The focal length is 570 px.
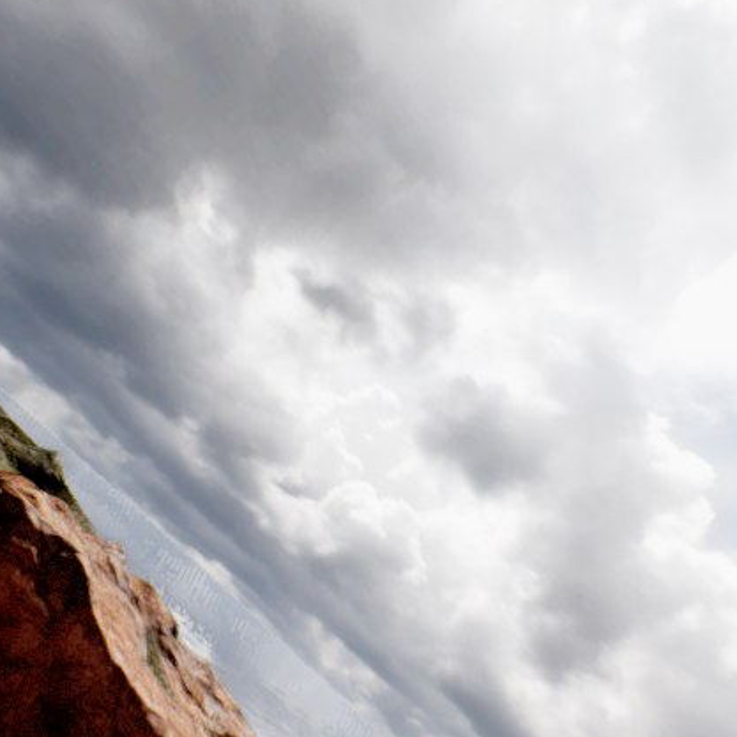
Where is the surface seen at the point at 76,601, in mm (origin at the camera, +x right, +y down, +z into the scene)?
(-18047, 14525, 34614)

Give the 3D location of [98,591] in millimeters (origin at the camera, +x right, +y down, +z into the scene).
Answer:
(-20170, 16715, 41722)

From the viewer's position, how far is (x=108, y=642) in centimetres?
3448

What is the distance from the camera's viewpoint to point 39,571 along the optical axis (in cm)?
3532

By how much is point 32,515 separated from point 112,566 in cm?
1117

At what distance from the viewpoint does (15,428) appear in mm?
61743

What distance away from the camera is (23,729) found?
29.5 metres

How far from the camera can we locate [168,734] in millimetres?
35207

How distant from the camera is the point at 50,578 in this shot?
35174 millimetres

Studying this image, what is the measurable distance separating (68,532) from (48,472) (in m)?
17.2

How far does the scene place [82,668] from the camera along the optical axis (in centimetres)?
3278

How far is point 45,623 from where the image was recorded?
33475 mm

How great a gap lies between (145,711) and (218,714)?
2012 centimetres

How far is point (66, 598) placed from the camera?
34597 millimetres

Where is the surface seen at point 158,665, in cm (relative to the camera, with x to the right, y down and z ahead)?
(-1791, 2535, 4732)

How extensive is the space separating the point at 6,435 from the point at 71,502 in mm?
8843

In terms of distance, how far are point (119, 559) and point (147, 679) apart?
11167mm
